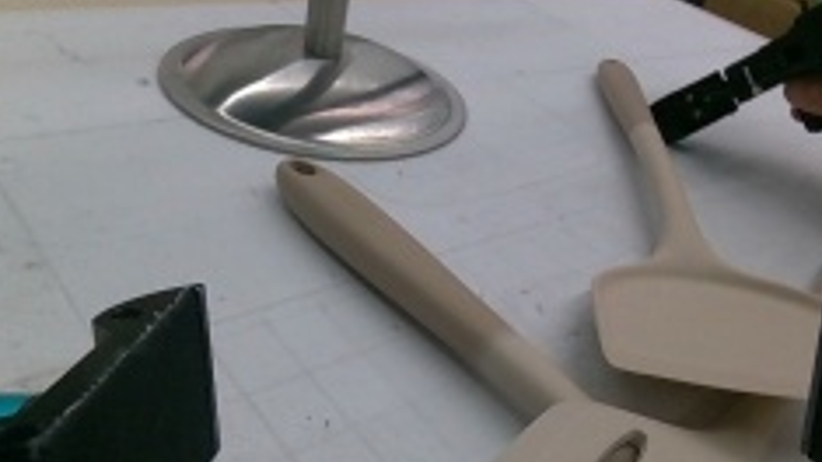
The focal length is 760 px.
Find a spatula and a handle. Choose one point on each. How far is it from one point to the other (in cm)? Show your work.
Spatula: at (701, 323), depth ≈ 25.7 cm
Handle: at (348, 222), depth ≈ 25.9 cm
Difference across the image ≈ 12.5 cm
Depth difference = 25.9 - 25.7 = 0.2 cm
Total distance = sqrt(difference across the image^2 + depth difference^2) = sqrt(12.5^2 + 0.2^2) = 12.5 cm
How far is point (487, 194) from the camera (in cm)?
32.7
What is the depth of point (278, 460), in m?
0.19
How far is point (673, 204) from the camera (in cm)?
33.2
